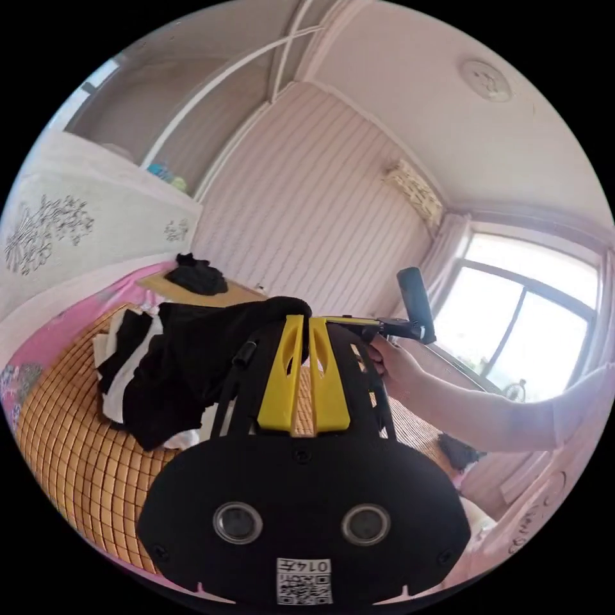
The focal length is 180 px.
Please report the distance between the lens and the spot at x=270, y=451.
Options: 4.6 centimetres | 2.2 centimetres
4.6 centimetres
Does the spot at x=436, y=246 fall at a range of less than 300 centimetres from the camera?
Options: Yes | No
Yes
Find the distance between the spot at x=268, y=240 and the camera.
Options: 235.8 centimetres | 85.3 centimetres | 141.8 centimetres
141.8 centimetres
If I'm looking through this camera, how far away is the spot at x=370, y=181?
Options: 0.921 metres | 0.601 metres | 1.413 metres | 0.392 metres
1.413 metres
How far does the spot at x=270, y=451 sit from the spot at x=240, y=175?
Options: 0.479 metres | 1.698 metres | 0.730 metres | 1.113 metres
1.698 metres
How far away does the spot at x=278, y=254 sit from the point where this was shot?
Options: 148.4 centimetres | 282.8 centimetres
148.4 centimetres
